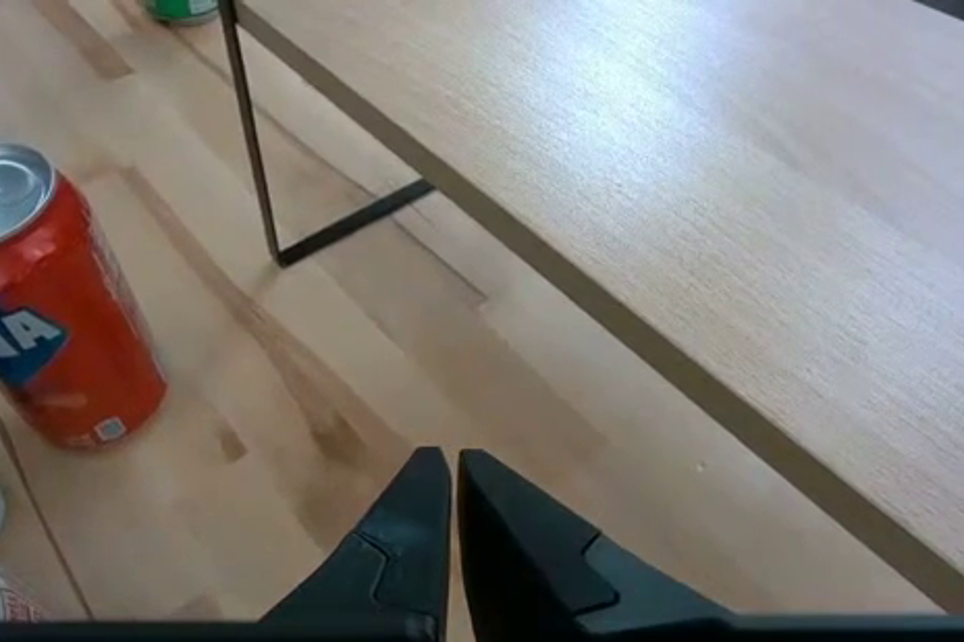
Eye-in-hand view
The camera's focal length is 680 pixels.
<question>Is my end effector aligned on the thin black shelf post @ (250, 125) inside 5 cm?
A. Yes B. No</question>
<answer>B</answer>
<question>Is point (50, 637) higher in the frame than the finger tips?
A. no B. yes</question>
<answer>A</answer>
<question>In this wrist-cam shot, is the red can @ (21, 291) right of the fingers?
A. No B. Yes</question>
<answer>A</answer>
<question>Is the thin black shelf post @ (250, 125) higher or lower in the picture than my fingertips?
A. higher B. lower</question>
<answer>A</answer>
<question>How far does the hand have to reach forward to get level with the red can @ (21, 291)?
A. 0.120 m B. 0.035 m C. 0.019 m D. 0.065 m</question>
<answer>A</answer>
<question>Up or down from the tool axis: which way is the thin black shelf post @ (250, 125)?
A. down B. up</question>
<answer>B</answer>
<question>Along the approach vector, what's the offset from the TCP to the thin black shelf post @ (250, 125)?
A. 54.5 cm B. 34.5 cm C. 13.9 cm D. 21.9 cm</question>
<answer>D</answer>
